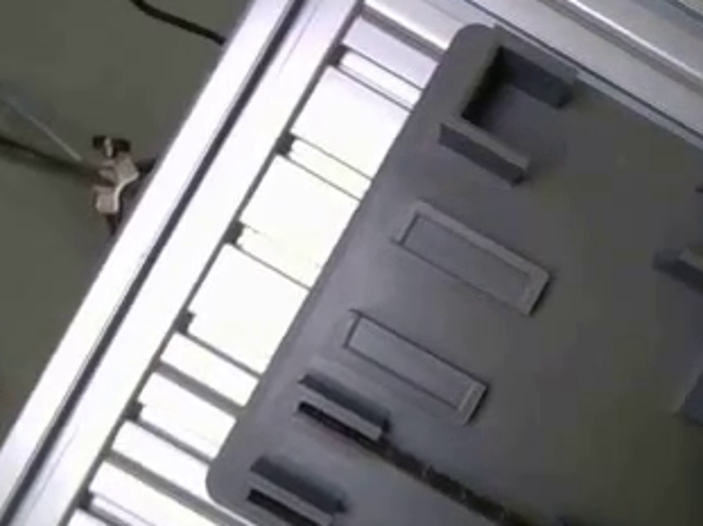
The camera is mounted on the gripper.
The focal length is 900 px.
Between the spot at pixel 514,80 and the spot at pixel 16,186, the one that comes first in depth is the spot at pixel 514,80.
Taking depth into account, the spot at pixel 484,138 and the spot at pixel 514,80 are 4.1 centimeters apart.
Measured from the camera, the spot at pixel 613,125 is 33.2 centimeters away.
